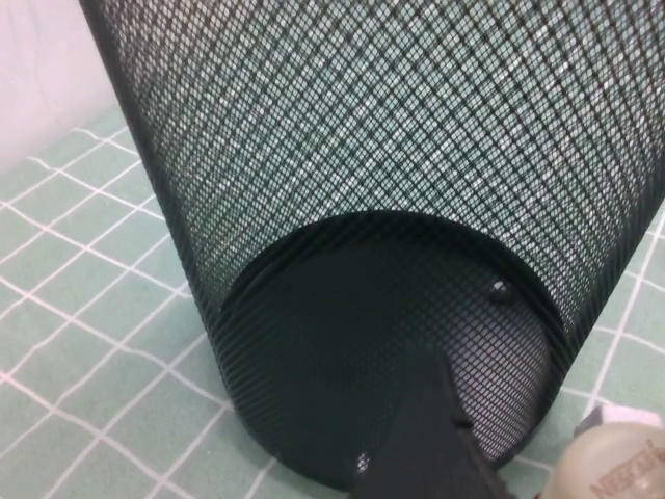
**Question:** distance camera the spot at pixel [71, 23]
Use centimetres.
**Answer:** around 51.4 centimetres

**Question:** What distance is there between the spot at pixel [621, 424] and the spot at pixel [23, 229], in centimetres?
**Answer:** around 41.2 centimetres

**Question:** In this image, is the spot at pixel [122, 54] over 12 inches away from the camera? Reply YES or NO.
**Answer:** NO

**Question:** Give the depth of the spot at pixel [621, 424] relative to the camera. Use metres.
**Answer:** around 0.129 metres

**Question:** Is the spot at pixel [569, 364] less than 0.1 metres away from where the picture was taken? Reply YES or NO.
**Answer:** NO

